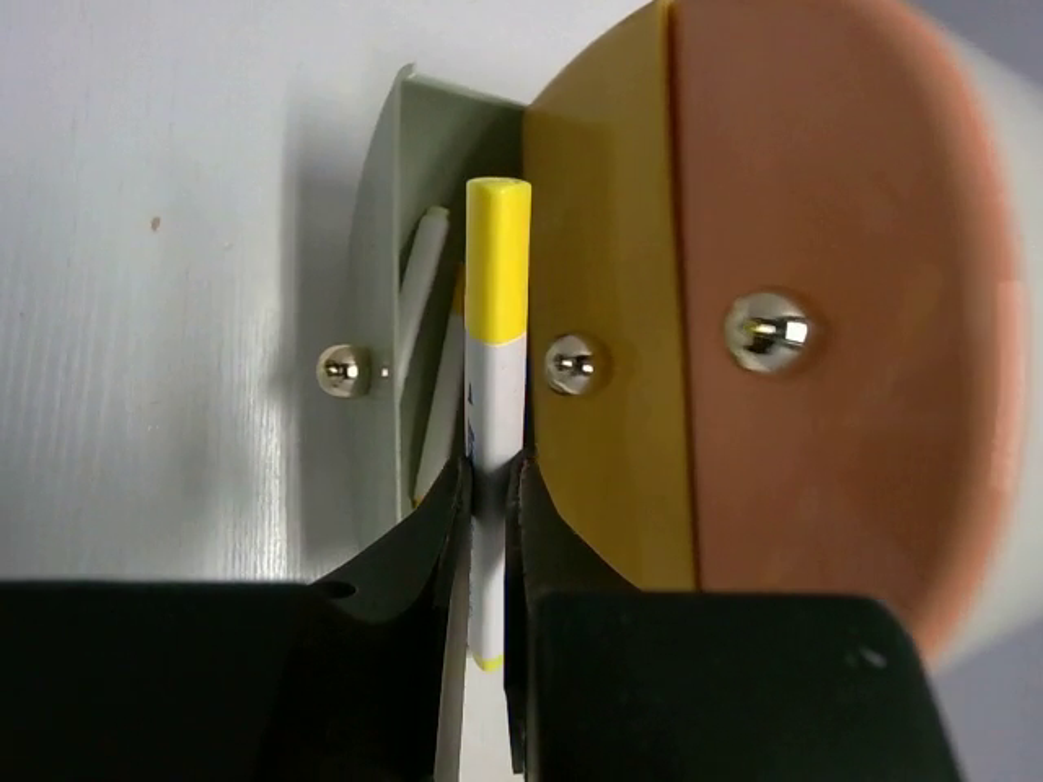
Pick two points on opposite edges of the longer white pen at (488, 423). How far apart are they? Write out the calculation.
Actual size ≈ 1.1 cm
Opposite edges: (466, 423), (521, 424)
Size in pixels = √((521 - 466)² + (424 - 423)²) = 55 px
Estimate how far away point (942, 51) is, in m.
0.13
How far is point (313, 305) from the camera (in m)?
0.30
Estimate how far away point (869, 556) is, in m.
0.14
